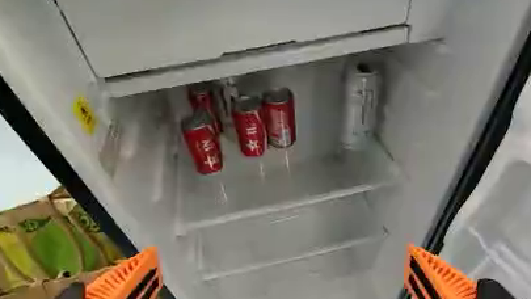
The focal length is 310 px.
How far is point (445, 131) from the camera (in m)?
0.403
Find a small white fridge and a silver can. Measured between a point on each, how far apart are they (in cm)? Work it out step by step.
Small white fridge: at (241, 60), depth ≈ 33.9 cm
Silver can: at (361, 106), depth ≈ 51.6 cm
Offset across the image ≈ 17.5 cm
Depth offset = 51.6 − 33.9 = 17.7 cm
Straight-line distance = √(offset across the image² + depth offset²) = √(17.5² + 17.7²) = 24.9 cm
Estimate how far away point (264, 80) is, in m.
0.622
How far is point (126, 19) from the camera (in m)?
0.273
